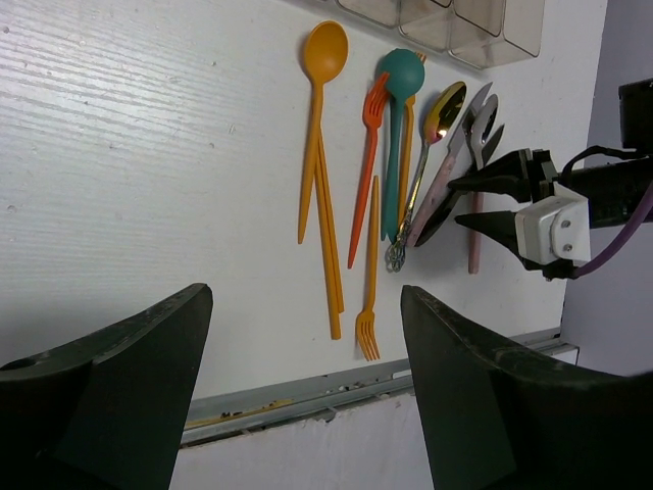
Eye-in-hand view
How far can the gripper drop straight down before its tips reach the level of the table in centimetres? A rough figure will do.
16 cm
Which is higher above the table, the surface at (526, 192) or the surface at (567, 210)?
the surface at (567, 210)
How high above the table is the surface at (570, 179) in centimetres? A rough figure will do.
13 cm
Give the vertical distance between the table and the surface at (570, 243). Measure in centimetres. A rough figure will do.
16 cm
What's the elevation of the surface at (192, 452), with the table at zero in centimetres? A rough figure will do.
0 cm
